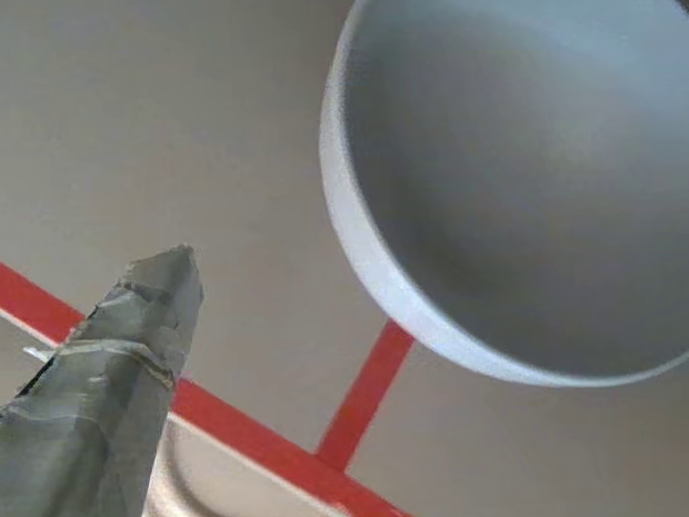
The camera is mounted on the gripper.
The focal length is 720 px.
Is the spot at <537, 366> farther from the camera than the dish near <545, 146>, or is it the other way around?
dish near <545, 146>
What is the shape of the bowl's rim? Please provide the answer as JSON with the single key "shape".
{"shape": "round"}
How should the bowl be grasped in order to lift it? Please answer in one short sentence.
Grip the bowl by its rim, with one finger inside and one outside, and keep it level while lifting.
how far between the spot at <406, 495> and the dish near <545, 146>
[centimetres] Digits only.
10.7
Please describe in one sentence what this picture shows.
The picture shows a pale, empty bowl on a plain greyish-brown surface marked with red strips, with a grey, tape-wrapped gripper finger reaching in from the lower left.
